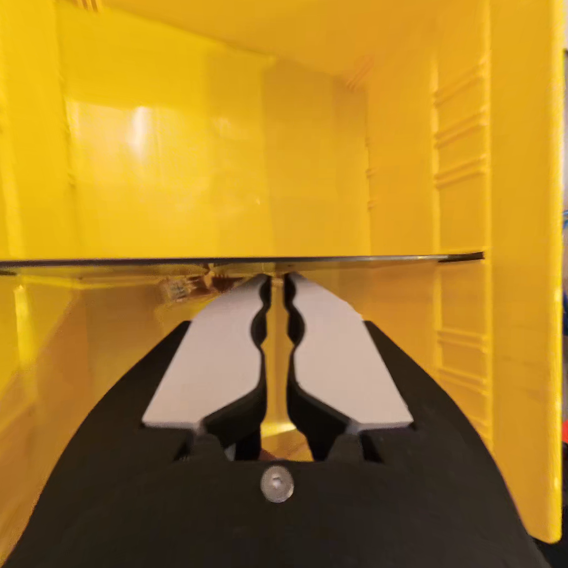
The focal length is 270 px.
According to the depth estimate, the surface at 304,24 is 159 mm from the camera.
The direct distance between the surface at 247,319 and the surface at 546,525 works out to 168 mm.
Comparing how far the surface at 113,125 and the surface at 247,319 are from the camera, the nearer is the surface at 247,319.
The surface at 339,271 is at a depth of 198 mm.
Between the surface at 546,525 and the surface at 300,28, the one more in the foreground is the surface at 546,525.
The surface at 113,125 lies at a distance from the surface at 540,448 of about 261 mm.
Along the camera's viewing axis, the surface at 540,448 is 126 mm out.
